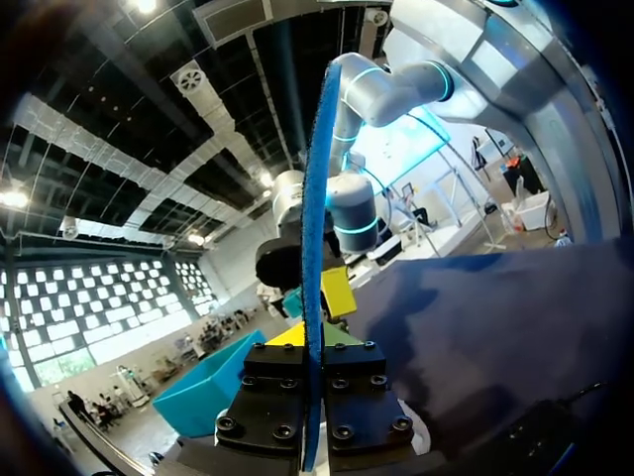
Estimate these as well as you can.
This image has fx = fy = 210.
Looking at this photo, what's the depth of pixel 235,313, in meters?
7.197 m
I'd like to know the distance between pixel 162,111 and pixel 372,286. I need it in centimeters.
572.1 cm
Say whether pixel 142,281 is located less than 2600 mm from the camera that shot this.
no
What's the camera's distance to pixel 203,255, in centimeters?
809.2 cm
